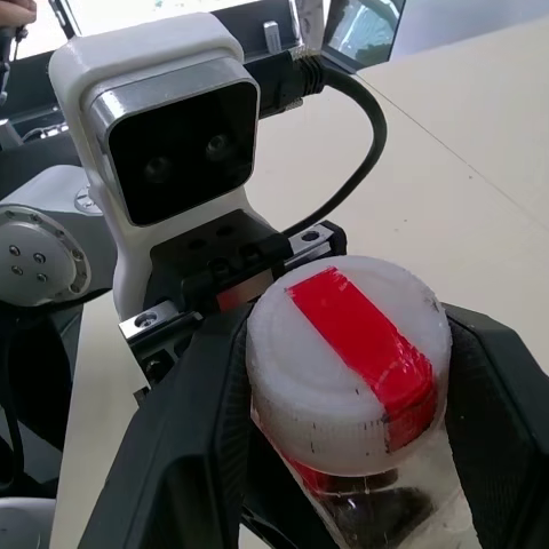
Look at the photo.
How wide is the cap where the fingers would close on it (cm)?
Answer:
approx. 3.5 centimetres
